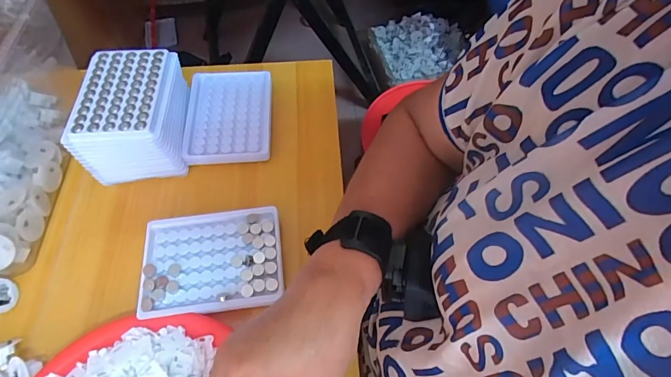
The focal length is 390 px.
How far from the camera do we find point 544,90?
207 mm

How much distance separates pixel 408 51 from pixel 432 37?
8.2 centimetres

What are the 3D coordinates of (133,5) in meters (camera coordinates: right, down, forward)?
(-0.618, -0.562, 1.201)

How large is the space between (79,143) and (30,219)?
0.093m

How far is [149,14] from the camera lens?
127.7 cm

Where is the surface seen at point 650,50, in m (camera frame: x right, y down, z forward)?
(0.135, -0.059, 0.168)

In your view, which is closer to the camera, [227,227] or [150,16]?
[227,227]

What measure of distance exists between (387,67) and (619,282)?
1005 mm

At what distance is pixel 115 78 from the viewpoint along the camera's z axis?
42.2cm

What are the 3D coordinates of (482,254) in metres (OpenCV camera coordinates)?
(0.079, 0.035, 0.212)

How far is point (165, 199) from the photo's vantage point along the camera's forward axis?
44.4cm

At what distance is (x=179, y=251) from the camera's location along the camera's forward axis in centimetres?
38.4

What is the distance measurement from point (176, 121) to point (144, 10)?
1.051 meters

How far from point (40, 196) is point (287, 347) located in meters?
0.354

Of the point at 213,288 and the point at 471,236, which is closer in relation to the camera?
the point at 471,236

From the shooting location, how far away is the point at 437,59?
1.072 meters

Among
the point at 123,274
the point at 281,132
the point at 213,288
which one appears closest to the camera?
the point at 213,288

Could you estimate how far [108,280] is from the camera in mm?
404

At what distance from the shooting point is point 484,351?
20.8 centimetres

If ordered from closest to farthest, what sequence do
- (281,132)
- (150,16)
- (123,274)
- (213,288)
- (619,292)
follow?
(619,292)
(213,288)
(123,274)
(281,132)
(150,16)

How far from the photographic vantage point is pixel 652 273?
153 millimetres

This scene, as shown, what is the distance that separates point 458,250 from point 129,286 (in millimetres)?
334
